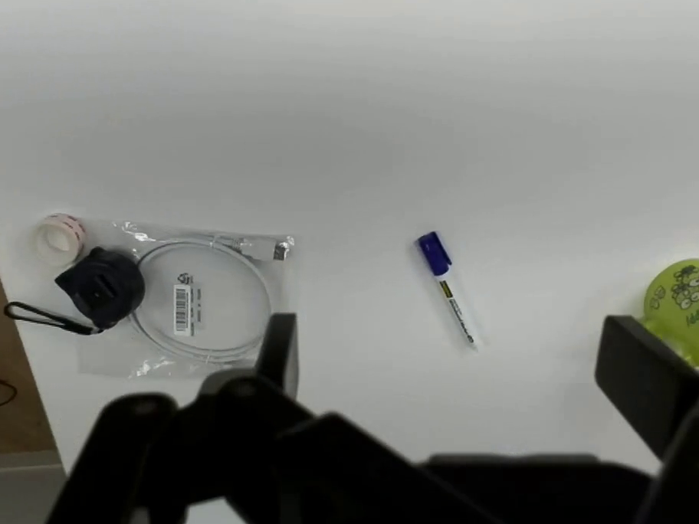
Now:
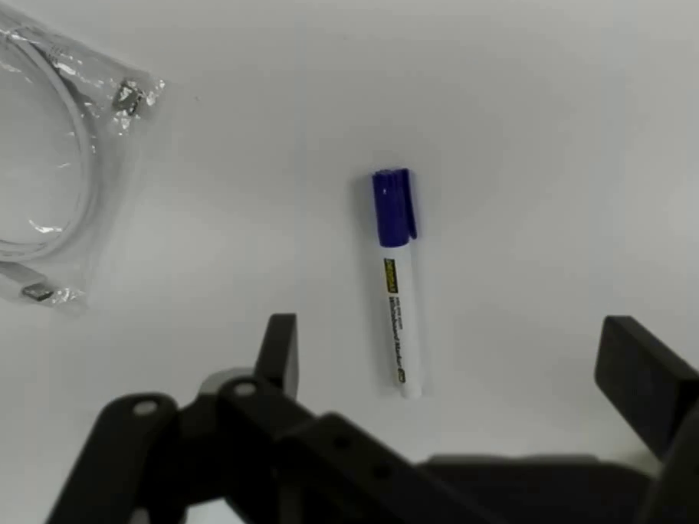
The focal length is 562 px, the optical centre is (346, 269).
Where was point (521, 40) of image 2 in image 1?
[470, 150]
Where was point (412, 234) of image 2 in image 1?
[451, 265]
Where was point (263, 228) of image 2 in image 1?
[368, 290]
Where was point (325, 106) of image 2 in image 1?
[382, 217]
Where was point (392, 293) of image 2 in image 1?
[449, 297]
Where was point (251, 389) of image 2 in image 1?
on the gripper
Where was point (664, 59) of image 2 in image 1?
[544, 133]
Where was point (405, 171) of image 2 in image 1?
[434, 233]
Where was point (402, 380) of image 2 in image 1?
[470, 341]
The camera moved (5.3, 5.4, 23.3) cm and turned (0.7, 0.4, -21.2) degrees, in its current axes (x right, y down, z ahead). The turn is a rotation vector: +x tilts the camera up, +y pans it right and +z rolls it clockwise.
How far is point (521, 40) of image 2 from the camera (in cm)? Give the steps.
Same point in image 1: (470, 150)
Lens distortion: small
Without the rotation = (470, 150) rotated by (-0.7, -0.4, 21.2) degrees = (499, 209)
Shift in y = 209 - 40 = 169 px
Pixels from centre = 209 - 269 = -60 px
Depth = (focal length · move down - pixels from centre · move ahead) / shift = (562 · 5.4 - (-60) · 23.3) / 169 = (3034.8 - (-1398)) / 169 = 4432.8 / 169 = 26.2 cm
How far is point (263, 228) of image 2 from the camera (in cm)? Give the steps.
Same point in image 1: (368, 290)
Lens distortion: small
Without the rotation = (368, 290) rotated by (-0.7, -0.4, 21.2) degrees = (354, 303)
Shift in x = 354 - 263 = 91 px
Pixels from centre = 354 - 346 = 8 px
Depth = (focal length · move right - pixels from centre · move ahead) / shift = (562 · 5.3 - 8 · 23.3) / 91 = (2978.6 - 186.4) / 91 = 2792.2 / 91 = 30.7 cm
